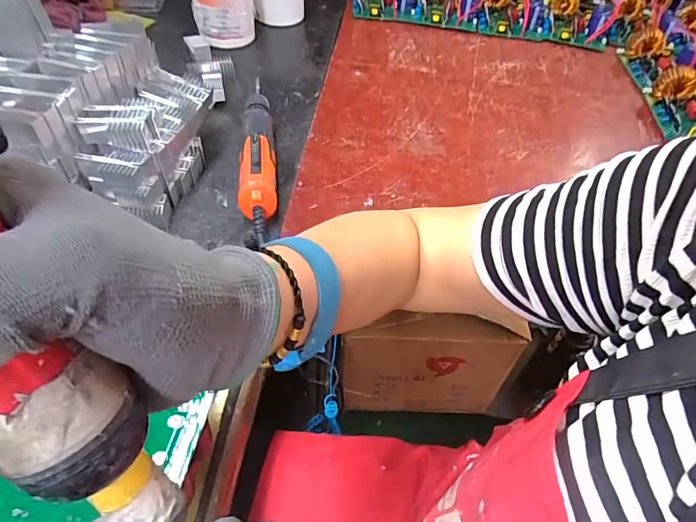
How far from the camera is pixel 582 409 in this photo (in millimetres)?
222

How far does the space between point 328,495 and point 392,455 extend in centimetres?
8.8

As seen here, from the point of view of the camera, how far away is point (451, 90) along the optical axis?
0.739 meters

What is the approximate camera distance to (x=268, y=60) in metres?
0.788

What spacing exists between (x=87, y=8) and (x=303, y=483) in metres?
0.888

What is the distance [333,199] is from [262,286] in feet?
1.217

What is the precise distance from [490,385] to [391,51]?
27.07 inches

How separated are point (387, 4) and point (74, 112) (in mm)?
705

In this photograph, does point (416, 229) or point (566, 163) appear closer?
point (416, 229)

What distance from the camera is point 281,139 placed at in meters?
0.629

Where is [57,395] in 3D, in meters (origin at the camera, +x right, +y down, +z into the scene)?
(-0.077, 0.036, 0.124)

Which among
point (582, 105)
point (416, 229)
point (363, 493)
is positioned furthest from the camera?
point (582, 105)

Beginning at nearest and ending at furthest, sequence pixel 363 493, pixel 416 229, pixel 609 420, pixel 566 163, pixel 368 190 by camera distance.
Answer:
pixel 609 420
pixel 416 229
pixel 363 493
pixel 368 190
pixel 566 163

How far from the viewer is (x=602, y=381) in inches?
8.93

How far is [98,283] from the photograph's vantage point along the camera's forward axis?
11.2cm

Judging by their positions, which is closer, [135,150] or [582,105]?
[135,150]

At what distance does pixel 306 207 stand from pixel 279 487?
29.9cm

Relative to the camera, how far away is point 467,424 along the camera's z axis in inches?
44.99

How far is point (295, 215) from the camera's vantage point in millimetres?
527

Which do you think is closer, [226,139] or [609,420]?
[609,420]

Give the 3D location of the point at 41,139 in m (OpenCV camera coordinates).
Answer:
(-0.282, -0.112, 0.435)

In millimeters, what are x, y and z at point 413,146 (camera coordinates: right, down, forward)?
(90, -157, 630)

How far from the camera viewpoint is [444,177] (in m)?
0.588
